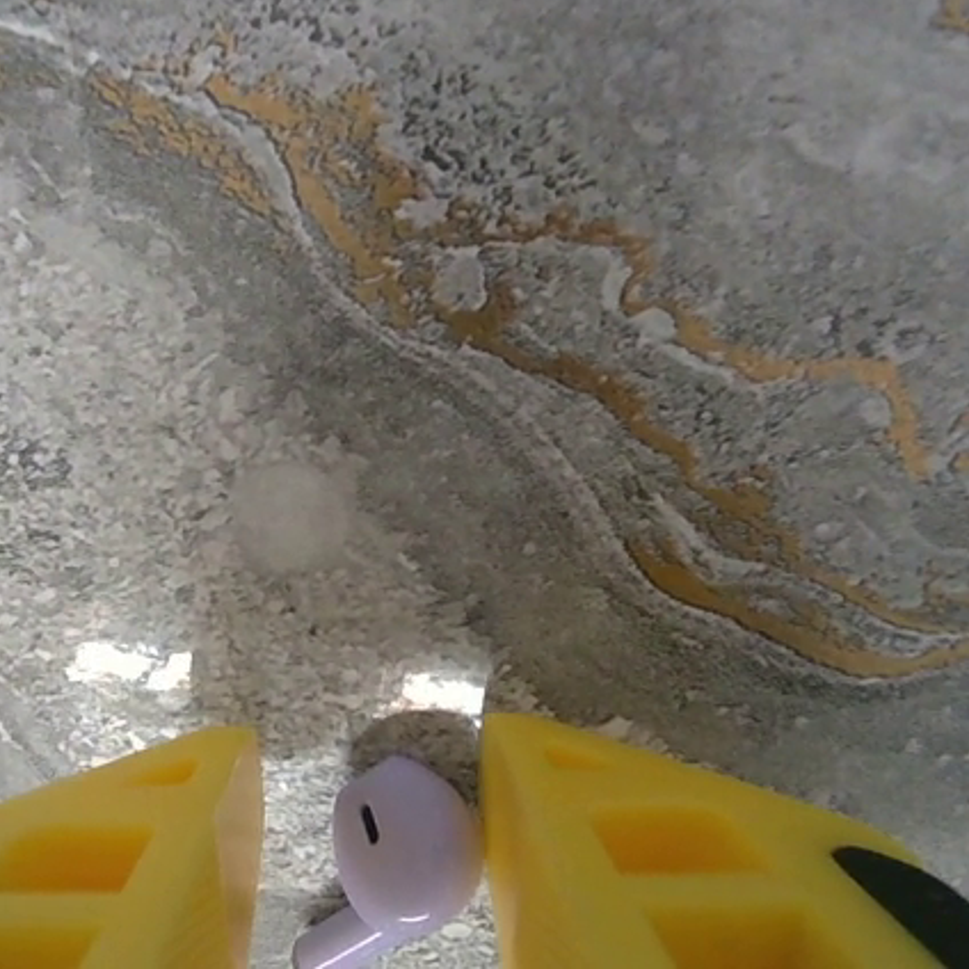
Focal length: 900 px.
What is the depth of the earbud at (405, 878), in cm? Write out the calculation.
Physical span ≈ 1.4 cm
Edges: (336, 858), (472, 897)
Span in pixels = √((472 − 336)² + (897 − 858)²) = 141 px
Depth = focal length × physical span ÷ span in pixels = 900 × 1.4 ÷ 141 = 8.9 cm
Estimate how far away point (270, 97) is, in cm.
7.7
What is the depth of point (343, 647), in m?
0.093
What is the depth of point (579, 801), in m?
0.071
